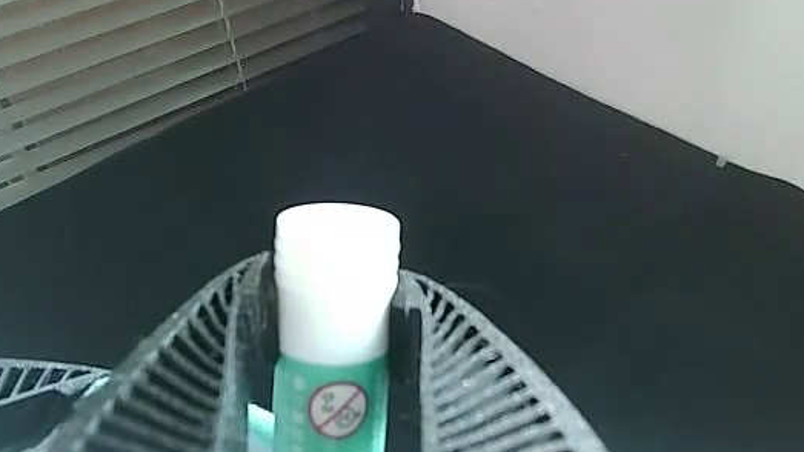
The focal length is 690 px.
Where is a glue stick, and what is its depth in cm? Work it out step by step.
Position in the image: (337, 252)
Edges: (276, 374), (386, 375)
Size in the image = √((386 - 276)² + (375 - 374)²) = 110 px
Real size ≈ 1.9 cm
Distance = focal length · real size / size in the image = 690 · 1.9 / 110 = 11.9 cm
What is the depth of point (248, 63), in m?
0.75
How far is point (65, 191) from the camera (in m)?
0.70
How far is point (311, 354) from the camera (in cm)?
11.6
